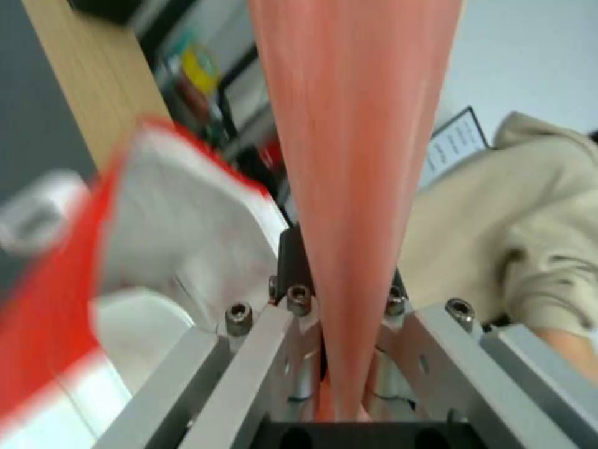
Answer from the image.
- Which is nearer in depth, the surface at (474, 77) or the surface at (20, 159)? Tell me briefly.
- The surface at (20, 159) is the nearer one.
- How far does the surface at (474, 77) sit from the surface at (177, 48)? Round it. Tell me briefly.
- About 191 cm.
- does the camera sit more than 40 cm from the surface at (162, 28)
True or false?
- true
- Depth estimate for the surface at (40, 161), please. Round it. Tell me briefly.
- Maybe 42 cm.
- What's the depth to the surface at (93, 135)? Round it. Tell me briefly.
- Somewhere near 50 cm.
